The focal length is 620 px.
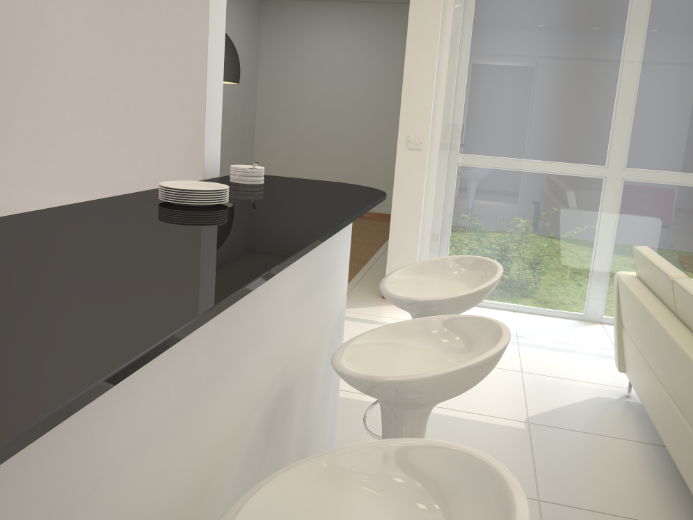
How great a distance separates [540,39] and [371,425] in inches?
131

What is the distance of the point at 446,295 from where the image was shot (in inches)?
89.5

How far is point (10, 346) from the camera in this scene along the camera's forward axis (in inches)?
28.6

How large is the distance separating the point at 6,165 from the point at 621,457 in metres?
3.14

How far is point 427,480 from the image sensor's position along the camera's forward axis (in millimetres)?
1033

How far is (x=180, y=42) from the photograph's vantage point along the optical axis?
239 centimetres

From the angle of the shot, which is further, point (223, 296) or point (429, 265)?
point (429, 265)

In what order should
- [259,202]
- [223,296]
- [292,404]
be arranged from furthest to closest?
[259,202] → [292,404] → [223,296]

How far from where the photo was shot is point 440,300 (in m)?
2.08

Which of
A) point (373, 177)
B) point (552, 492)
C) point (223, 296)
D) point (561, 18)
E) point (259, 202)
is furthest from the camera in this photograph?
point (373, 177)

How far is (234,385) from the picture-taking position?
1.36 meters

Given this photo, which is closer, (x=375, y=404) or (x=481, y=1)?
(x=375, y=404)

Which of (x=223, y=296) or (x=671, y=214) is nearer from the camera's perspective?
(x=223, y=296)

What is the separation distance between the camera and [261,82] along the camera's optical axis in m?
9.44

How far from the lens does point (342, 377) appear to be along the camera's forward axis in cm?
150

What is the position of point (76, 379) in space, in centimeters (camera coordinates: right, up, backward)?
(-28, -13, -66)

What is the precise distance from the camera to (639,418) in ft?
11.3

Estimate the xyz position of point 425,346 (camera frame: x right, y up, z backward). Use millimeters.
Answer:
(220, -239, -1732)

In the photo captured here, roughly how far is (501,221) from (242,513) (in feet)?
14.6

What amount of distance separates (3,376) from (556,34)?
4912 mm

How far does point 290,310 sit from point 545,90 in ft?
12.7

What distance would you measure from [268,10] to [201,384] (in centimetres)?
901

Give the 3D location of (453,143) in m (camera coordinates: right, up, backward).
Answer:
(0.89, 0.96, -5.06)
